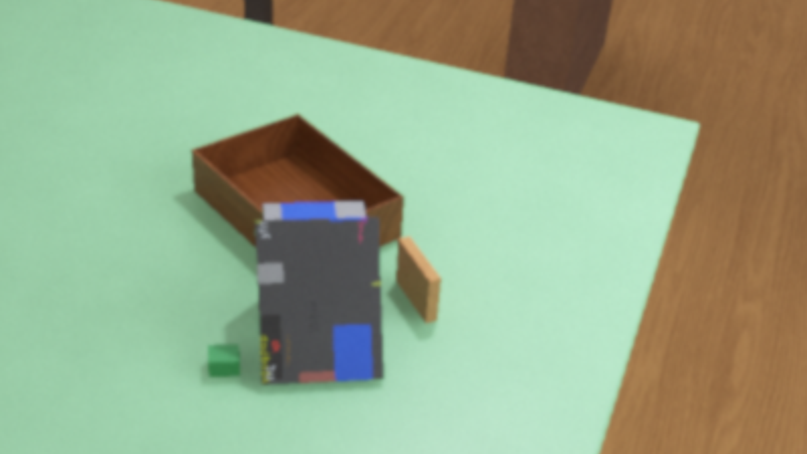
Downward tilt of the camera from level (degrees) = 36
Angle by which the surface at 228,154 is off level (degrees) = 90
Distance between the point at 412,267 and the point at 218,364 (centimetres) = 17
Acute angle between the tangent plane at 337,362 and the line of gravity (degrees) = 38
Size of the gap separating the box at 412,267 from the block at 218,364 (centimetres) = 15
